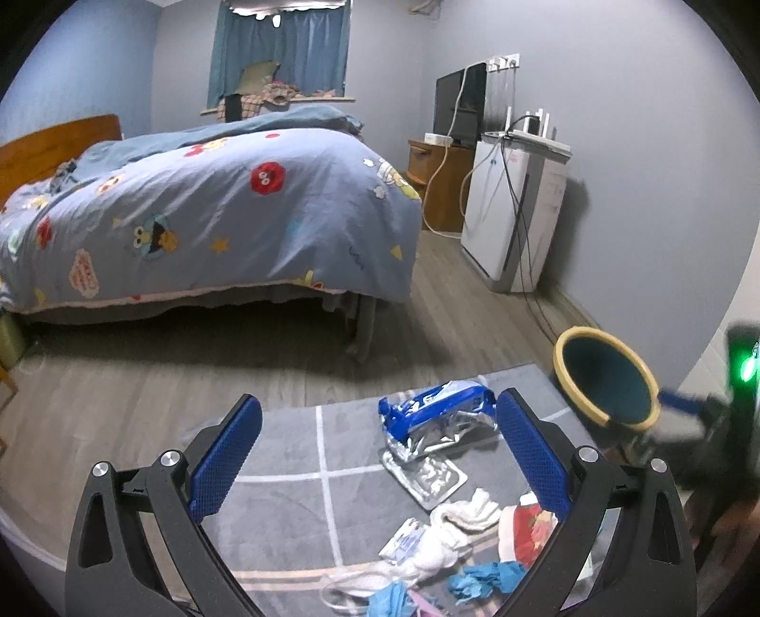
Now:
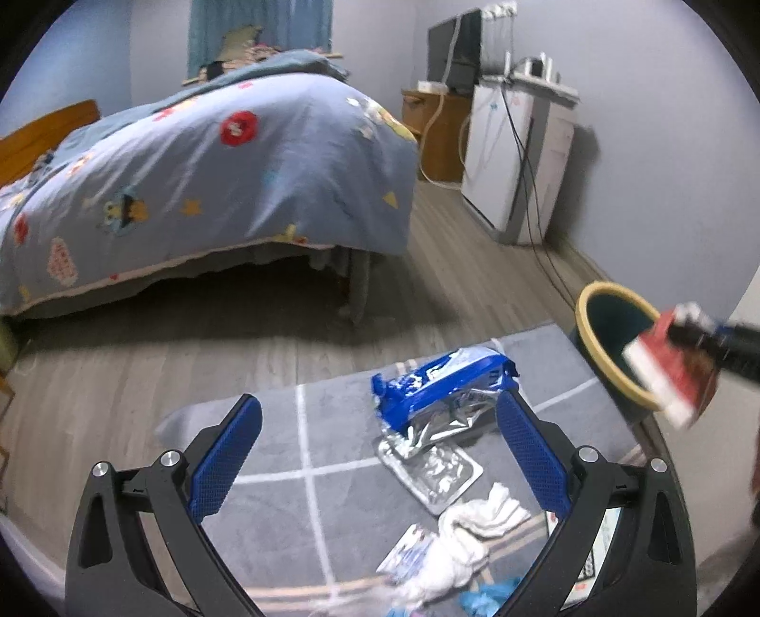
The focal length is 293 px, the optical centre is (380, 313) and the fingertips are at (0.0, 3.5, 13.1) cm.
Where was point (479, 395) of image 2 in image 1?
[464, 416]
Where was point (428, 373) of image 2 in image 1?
[424, 399]
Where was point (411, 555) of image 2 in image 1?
[407, 542]
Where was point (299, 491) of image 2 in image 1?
[316, 489]
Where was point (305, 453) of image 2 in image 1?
[322, 458]
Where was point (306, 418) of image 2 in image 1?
[323, 431]
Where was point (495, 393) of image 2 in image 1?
[477, 415]
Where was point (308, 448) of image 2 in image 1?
[325, 455]
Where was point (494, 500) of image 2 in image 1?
[476, 501]
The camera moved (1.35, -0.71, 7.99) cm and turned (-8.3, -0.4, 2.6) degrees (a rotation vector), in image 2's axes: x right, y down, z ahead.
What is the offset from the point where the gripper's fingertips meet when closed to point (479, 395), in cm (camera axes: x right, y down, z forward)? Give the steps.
Same point in image 1: (464, 416)
Lens distortion: too large to triangulate
Estimated depth ≈ 25.9 cm
Right of the camera ≈ 9.3 cm
Down from the camera ≈ 7.8 cm
From the fingertips = (right, down, depth) − fingertips = (9.3, 7.8, 25.9) − (0.0, 3.5, 13.1) = (9.3, 4.3, 12.8) cm
Would closing now pinch that exact spot? no
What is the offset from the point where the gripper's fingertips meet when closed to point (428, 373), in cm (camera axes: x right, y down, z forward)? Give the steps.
Same point in image 1: (424, 399)
Lens distortion: too large to triangulate
Estimated depth ≈ 28.2 cm
Right of the camera = (x − centre x) × depth / focal length = (428 − 380) × 28.2 / 293 = 4.6 cm
Down from the camera = (y − centre y) × depth / focal length = (373 − 313) × 28.2 / 293 = 5.8 cm
From the fingertips = (right, down, depth) − fingertips = (4.6, 5.8, 28.2) − (0.0, 3.5, 13.1) = (4.6, 2.3, 15.1) cm
Would closing now pinch that exact spot? no
